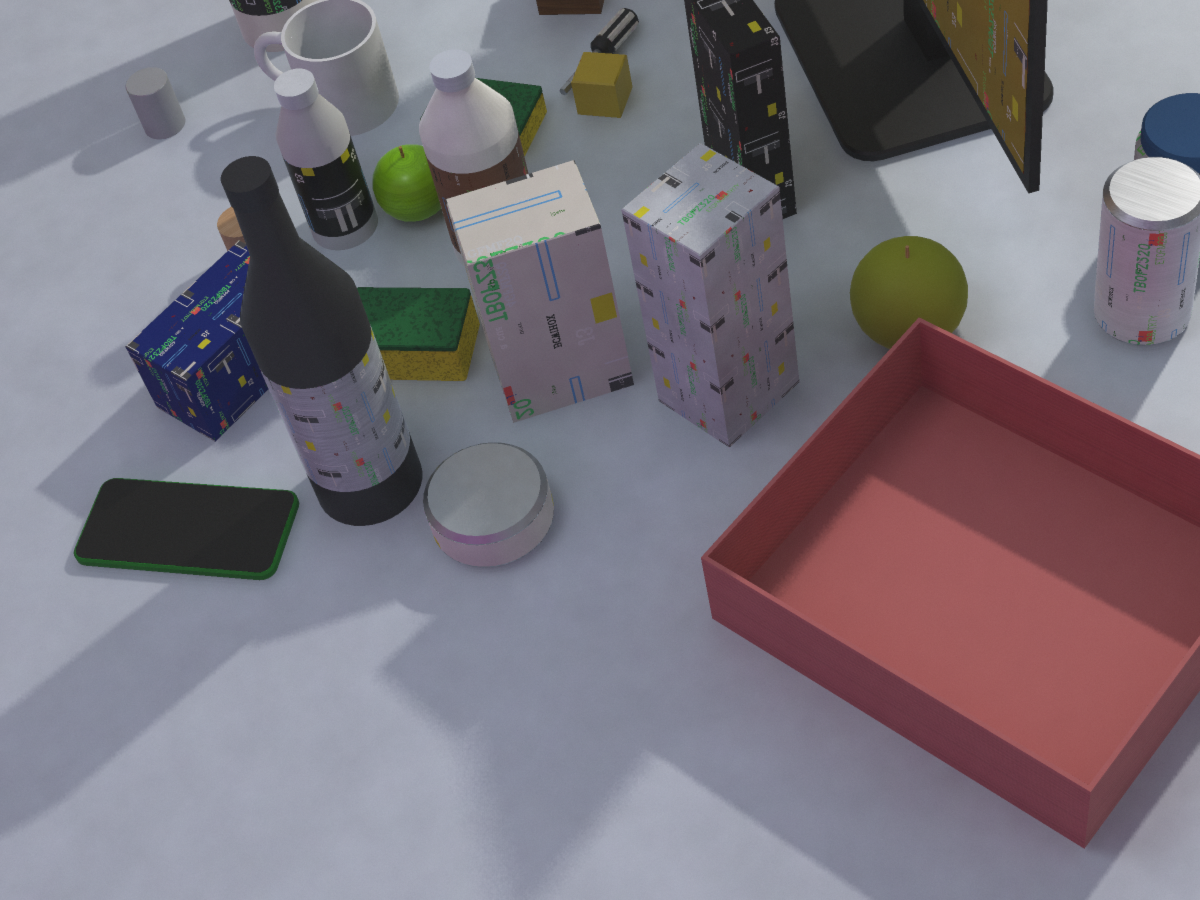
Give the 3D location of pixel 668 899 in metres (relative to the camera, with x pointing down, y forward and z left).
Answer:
(0.264, 1.134, -0.040)

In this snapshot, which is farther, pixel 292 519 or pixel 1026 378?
pixel 292 519

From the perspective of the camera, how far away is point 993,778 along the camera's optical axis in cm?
113.2

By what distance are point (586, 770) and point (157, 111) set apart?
71.7 cm

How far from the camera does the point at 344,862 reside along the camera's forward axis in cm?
118.0

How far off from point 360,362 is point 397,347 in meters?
0.16

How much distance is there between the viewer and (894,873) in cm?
112.3

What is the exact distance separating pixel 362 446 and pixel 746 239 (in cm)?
28.7

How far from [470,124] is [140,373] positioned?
30.0cm

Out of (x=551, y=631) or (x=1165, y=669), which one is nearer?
(x=1165, y=669)

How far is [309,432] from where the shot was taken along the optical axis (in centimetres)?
125.7

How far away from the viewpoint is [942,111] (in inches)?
58.54

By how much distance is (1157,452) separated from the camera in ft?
3.96

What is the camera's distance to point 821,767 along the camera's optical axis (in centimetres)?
117.2

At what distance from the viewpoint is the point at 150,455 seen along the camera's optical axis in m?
1.41

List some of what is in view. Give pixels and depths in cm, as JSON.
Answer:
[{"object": "box", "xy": [714, 292], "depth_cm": 121.4}, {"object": "cube", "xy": [602, 84], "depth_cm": 152.5}]

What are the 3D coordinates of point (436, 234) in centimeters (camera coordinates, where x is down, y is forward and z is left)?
(-16.7, 150.1, 12.7)

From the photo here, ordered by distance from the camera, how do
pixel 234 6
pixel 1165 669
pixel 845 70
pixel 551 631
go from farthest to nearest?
pixel 234 6, pixel 845 70, pixel 551 631, pixel 1165 669
